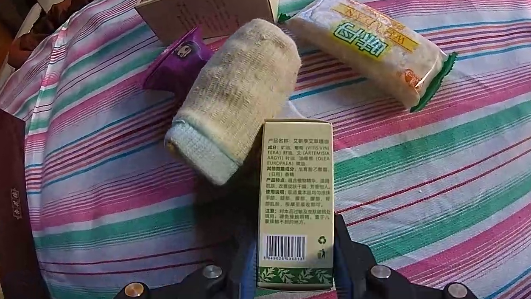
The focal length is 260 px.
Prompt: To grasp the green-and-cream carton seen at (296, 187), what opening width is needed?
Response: I'd put it at 1.2 inches.

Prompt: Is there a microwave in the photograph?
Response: No, there is no microwave in the photograph.

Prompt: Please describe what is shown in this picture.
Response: The picture shows a gripper at a printed carton on a striped fabric, with a beige cloth item and several packaged goods lying nearby.

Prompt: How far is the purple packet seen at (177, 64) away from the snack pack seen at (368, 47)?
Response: Roughly 4.3 inches.

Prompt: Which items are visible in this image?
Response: A printed carton, a beige cloth item, a purple packet, a white-and-yellow package with green ends, part of a brown box, a striped fabric and a gripper are visible.

